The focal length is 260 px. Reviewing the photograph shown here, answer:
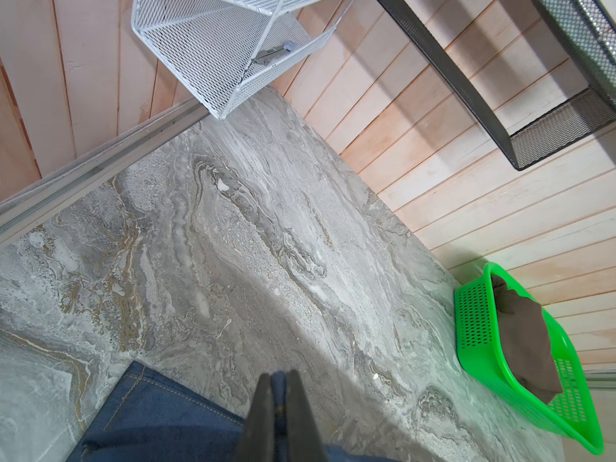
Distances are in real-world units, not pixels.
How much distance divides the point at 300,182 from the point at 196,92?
0.27 m

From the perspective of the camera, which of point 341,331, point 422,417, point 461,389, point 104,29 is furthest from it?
point 461,389

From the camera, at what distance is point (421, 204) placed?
67.4cm

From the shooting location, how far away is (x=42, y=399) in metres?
0.20

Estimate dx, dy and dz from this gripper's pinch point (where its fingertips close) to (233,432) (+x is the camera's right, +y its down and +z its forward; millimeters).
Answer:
(-72, 157, 184)

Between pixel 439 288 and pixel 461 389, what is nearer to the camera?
pixel 461 389

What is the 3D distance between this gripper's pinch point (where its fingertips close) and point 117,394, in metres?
0.25

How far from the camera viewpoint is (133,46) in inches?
11.68

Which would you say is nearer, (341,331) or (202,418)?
(202,418)

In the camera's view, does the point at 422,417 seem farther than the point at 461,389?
No

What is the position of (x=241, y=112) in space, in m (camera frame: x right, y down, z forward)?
(-0.133, -0.217, 0.502)

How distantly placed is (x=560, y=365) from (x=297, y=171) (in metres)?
0.81

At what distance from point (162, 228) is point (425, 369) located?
1.717ft

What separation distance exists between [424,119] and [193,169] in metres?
0.46

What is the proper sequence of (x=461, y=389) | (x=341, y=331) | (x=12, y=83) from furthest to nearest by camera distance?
(x=461, y=389) > (x=341, y=331) > (x=12, y=83)

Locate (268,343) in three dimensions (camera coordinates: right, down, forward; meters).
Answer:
(-0.057, 0.145, 0.348)

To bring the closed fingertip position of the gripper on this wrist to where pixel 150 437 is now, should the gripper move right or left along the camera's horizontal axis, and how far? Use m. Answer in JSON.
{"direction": "left", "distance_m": 0.142}

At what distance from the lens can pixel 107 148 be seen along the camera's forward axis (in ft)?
1.18

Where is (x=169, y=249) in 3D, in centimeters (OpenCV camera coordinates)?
(-18.1, 2.3, 31.7)

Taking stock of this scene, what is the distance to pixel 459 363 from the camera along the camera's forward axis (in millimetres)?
590

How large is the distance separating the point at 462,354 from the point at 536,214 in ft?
1.04

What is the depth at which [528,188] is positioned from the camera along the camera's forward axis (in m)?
0.58

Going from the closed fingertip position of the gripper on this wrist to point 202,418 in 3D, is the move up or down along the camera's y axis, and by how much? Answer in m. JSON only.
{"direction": "down", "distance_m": 0.136}

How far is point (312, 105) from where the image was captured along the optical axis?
2.003ft

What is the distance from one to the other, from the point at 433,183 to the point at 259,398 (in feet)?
2.13

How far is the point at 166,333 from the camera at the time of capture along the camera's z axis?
279 mm

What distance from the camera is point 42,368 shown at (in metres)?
0.21
